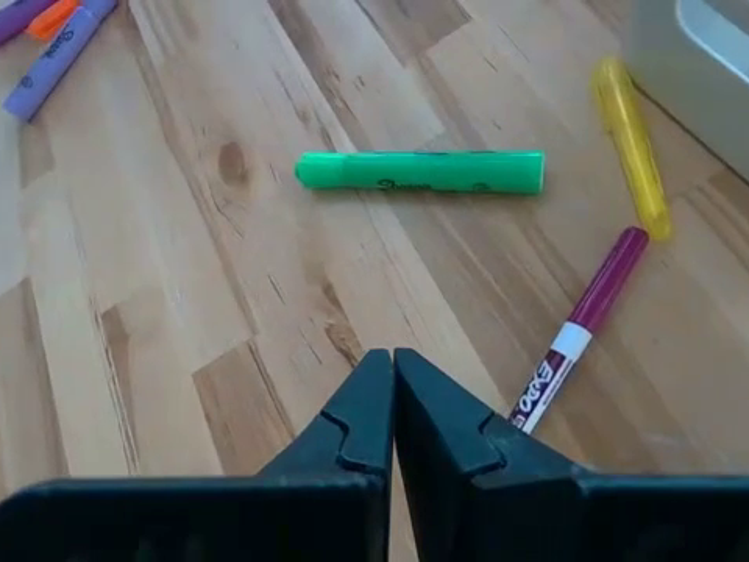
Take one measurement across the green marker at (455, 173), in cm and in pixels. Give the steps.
Real span ~ 12.0 cm
Edge pixels: (295, 173), (543, 173)
Span in pixels = 543 - 295 = 248 px
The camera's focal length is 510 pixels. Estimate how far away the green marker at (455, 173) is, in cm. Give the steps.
Distance from the camera = focal length * real span / span in pixels = 510 * 12.0 / 248 = 24.7 cm
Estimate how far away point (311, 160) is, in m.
0.258
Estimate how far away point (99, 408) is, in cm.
27.8
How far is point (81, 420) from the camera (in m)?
0.280
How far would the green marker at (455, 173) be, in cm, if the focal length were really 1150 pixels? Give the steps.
Distance from the camera = focal length * real span / span in pixels = 1150 * 12.0 / 248 = 55.6 cm
